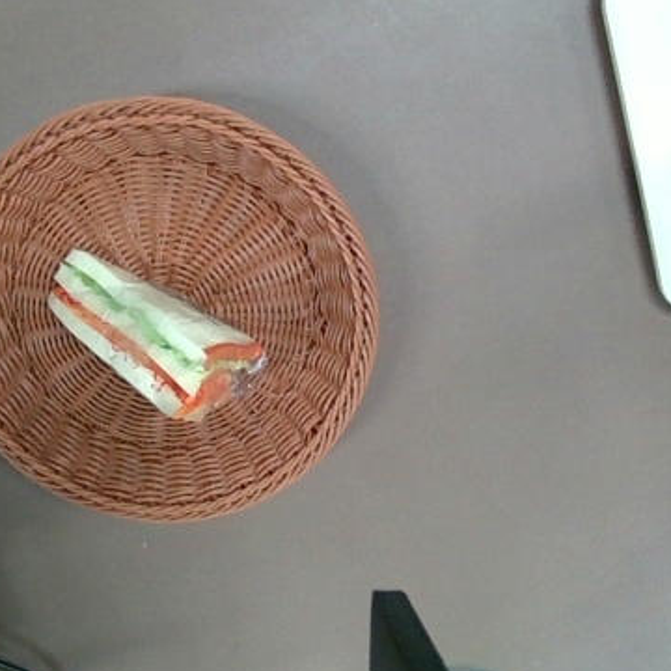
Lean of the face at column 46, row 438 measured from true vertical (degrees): 31
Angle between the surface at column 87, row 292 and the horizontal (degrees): 42
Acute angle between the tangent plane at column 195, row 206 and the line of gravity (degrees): 86
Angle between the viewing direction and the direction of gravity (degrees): 17
